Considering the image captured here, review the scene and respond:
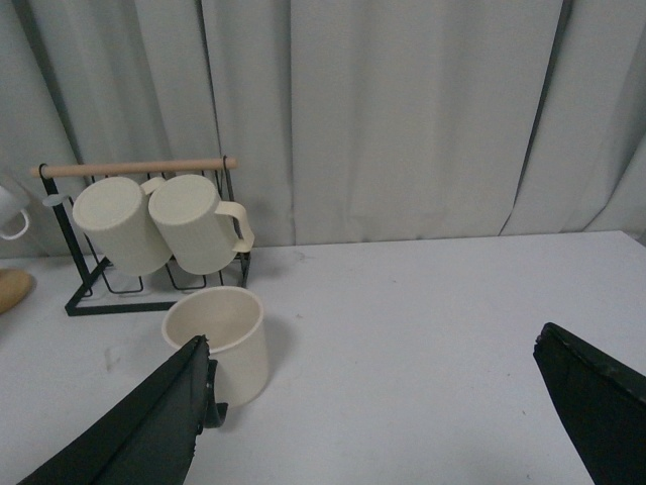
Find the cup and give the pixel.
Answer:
[220, 343]

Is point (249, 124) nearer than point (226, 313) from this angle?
No

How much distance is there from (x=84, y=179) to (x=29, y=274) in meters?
0.192

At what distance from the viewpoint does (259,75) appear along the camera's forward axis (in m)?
0.485

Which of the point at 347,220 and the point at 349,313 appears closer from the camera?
the point at 349,313

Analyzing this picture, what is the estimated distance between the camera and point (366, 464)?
0.340 metres

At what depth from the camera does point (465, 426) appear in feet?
1.208

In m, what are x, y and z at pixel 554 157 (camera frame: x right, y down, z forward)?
(0.327, -0.128, 0.564)

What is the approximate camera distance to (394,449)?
0.351 m

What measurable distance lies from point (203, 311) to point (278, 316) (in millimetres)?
112

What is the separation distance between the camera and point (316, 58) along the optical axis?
47.4cm

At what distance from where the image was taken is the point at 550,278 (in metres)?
0.567

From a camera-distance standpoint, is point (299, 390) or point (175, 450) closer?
point (175, 450)

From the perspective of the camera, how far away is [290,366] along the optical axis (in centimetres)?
43.7

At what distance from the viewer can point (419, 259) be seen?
61.3 cm

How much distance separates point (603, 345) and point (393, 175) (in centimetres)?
33.1

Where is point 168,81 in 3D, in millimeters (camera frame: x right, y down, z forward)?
(-188, -200, 482)

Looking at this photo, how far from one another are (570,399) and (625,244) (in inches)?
27.53
